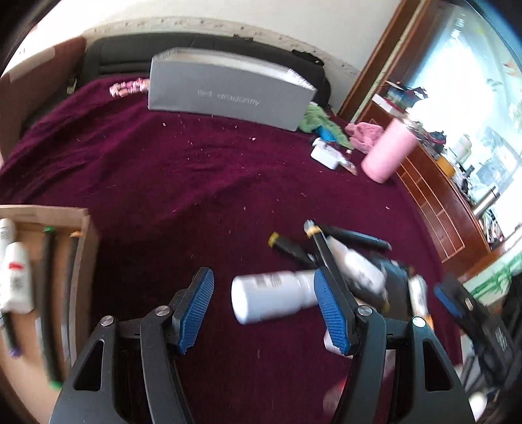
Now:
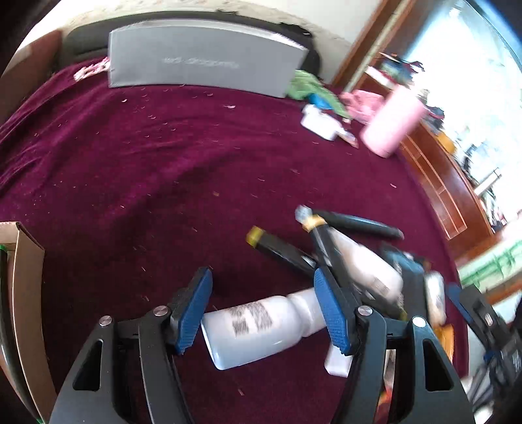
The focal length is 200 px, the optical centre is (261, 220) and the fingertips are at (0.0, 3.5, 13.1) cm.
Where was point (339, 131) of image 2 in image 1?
[341, 161]
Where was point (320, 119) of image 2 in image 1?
[325, 150]
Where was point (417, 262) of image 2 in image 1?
[402, 268]
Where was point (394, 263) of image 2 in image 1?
[381, 267]
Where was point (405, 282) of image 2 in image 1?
[389, 281]
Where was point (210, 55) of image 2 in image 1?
[236, 92]
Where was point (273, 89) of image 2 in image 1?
[287, 124]
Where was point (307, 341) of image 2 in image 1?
[305, 313]
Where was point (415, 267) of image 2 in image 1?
[399, 271]
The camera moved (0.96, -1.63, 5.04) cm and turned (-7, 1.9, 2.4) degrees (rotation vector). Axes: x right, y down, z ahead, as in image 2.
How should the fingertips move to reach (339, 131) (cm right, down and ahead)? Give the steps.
Match in image 1: (341, 161)
Lens distortion: too large to triangulate
Depth ≈ 26.9 cm
Right of the camera ≈ 12.0 cm
Down from the camera ≈ -13.6 cm
From the fingertips = (right, down, depth) - fingertips = (12.0, -13.6, 26.9) - (0.0, 3.5, 13.1) = (12.0, -17.1, 13.8) cm
Between the fingers? no
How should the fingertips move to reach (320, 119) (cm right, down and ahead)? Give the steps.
Match in image 1: (325, 150)
Lens distortion: too large to triangulate
Depth ≈ 24.0 cm
Right of the camera ≈ 8.0 cm
Down from the camera ≈ -13.9 cm
From the fingertips = (right, down, depth) - fingertips = (8.0, -13.9, 24.0) - (0.0, 3.5, 13.1) = (8.0, -17.4, 10.9) cm
Between the fingers? no
